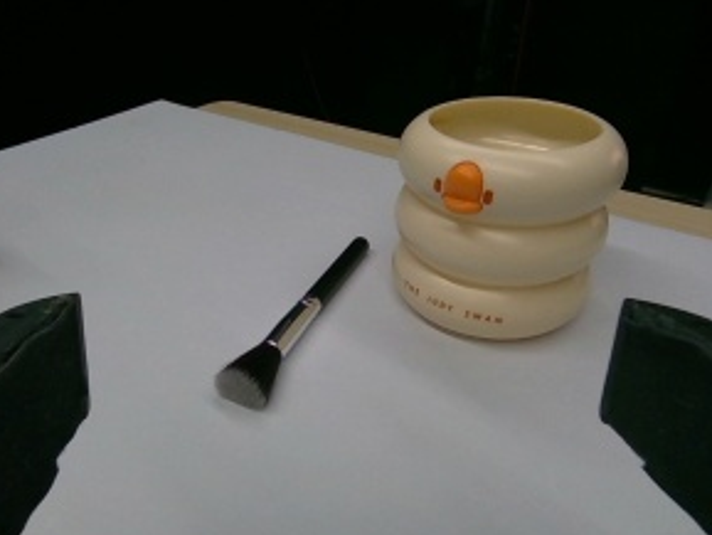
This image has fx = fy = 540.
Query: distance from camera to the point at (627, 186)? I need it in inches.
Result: 58.3
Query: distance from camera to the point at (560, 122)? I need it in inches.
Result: 11.5
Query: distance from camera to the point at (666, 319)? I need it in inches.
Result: 3.0
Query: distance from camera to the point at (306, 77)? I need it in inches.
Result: 56.0
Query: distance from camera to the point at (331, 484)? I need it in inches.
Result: 8.1
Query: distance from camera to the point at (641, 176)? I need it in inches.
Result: 57.0
